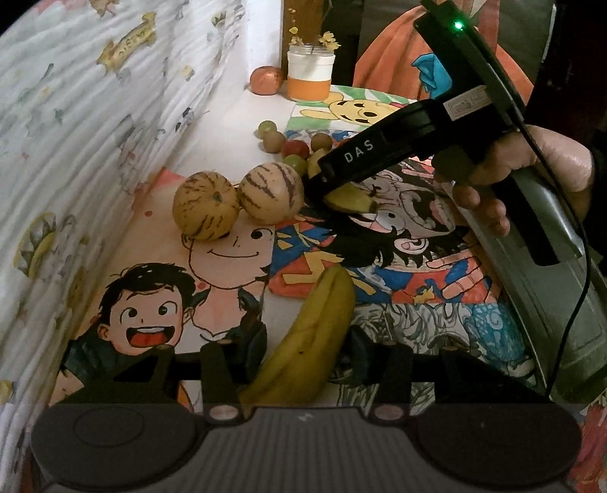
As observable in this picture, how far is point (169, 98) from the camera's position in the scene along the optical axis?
0.680 feet

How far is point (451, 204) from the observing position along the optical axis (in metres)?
0.282

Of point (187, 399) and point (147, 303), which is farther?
point (147, 303)

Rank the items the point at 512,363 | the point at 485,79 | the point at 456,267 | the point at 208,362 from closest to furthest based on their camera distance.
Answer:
the point at 208,362 < the point at 485,79 < the point at 512,363 < the point at 456,267

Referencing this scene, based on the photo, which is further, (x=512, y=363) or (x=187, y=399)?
(x=512, y=363)

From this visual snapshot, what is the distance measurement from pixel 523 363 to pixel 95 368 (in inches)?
12.05

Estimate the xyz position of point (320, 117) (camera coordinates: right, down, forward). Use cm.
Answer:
(2.3, -22.9, 40.1)

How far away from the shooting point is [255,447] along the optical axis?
0.150 feet

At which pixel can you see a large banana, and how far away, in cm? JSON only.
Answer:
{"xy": [315, 333], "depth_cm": 14.1}

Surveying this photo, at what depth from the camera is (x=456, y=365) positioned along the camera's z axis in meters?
0.082

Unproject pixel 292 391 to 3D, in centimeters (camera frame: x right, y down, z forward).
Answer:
(-0.7, 6.2, 12.7)

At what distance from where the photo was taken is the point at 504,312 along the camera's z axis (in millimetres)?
191

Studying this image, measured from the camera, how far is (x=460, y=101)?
136 millimetres

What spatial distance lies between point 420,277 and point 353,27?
0.712 m

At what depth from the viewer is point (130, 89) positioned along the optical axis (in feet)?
0.457

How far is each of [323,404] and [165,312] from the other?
11.8 cm

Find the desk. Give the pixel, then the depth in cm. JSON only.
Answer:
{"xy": [227, 125], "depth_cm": 36.0}

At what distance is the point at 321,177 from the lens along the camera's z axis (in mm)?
198

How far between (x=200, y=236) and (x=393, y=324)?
150 mm
